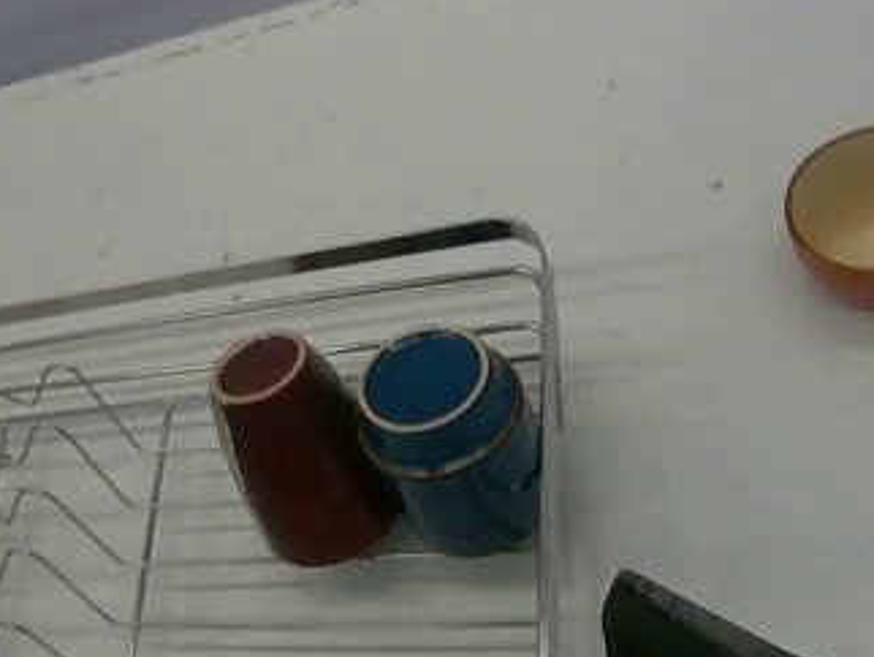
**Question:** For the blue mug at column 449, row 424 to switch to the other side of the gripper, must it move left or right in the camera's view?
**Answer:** left

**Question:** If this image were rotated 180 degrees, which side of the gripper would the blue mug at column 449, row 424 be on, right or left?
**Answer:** left

